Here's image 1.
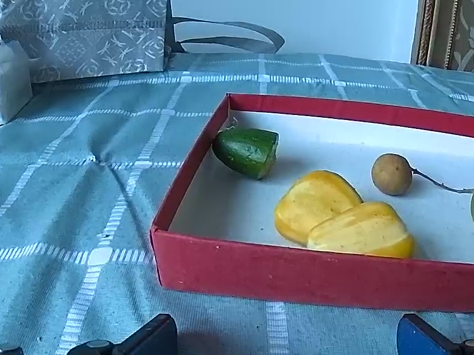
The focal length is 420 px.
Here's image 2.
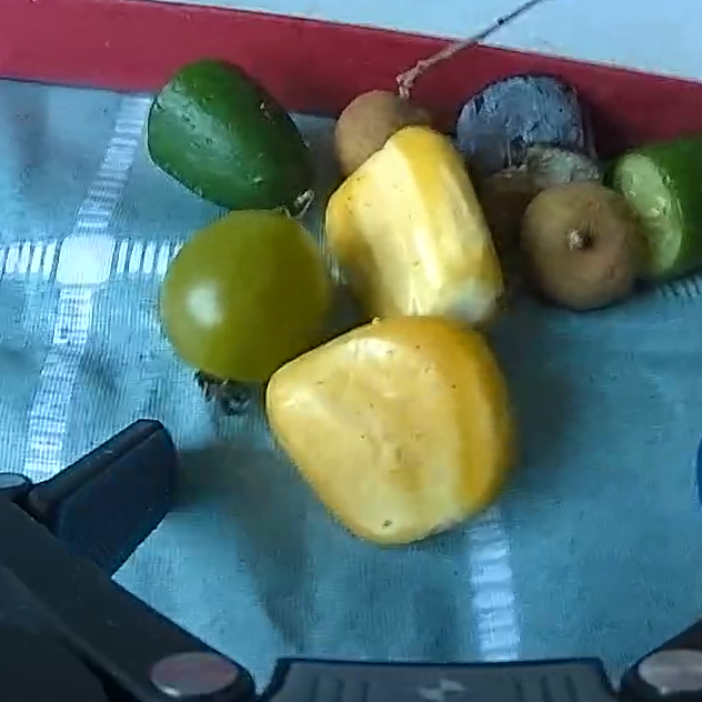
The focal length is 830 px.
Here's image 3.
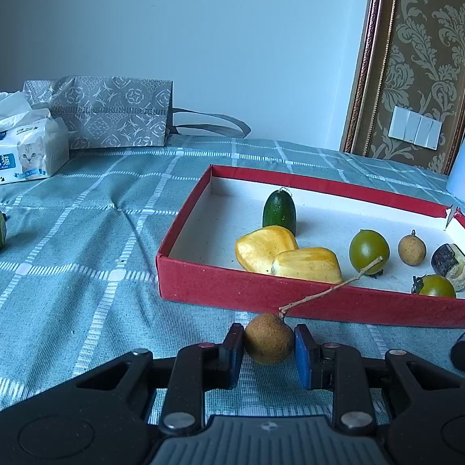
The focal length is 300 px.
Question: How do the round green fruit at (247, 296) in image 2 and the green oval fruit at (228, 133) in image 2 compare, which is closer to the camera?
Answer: The round green fruit.

